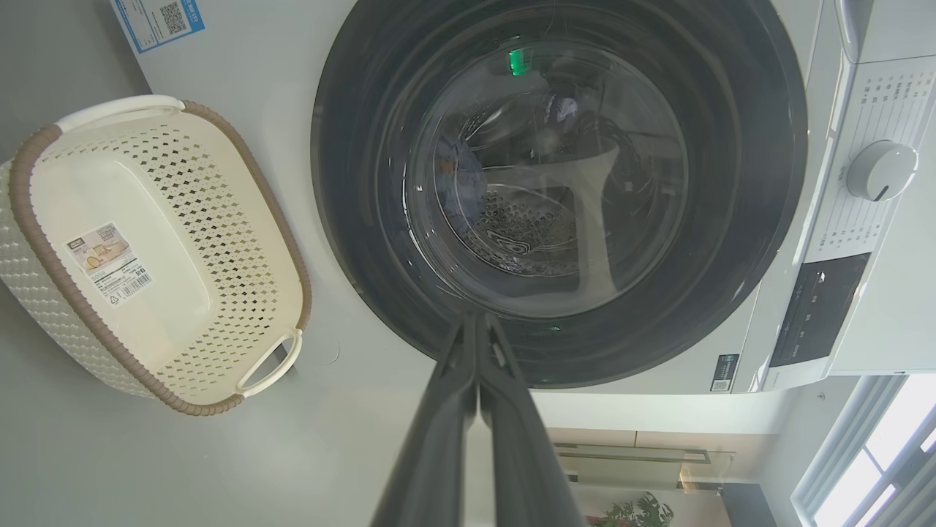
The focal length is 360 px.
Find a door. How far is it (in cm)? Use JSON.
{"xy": [365, 242], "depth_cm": 38.1}
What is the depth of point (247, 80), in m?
0.344
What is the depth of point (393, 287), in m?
0.402
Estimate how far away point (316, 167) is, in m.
0.343
